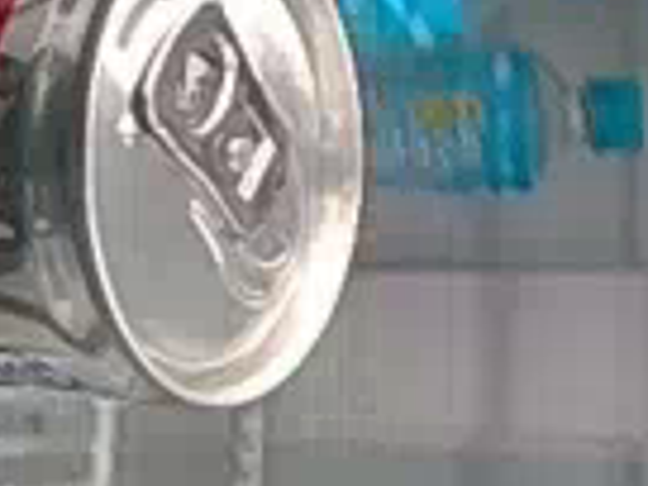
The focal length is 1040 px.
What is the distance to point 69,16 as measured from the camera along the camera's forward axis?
107 millimetres

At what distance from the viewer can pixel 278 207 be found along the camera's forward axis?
134 mm

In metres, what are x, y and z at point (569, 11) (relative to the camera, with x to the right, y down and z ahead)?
(0.137, -0.130, 0.569)

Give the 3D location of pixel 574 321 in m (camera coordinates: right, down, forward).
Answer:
(0.128, 0.040, 0.534)

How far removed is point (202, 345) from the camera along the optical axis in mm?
123

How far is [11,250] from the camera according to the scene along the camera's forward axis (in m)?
0.108

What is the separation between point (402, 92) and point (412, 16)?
15.7 cm

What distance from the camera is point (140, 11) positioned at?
4.40 inches

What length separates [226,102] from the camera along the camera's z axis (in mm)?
124

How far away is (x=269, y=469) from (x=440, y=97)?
0.254m

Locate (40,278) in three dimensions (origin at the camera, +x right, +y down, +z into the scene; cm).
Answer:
(-2.9, 0.4, 10.9)

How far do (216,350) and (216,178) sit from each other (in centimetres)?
2.0

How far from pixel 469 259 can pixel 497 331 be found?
0.045m

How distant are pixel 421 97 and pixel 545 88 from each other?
2.10 inches

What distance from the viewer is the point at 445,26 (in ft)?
0.882

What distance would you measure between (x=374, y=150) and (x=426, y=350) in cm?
16.5

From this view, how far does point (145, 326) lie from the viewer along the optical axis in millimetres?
117

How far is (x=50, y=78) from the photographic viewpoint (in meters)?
0.104
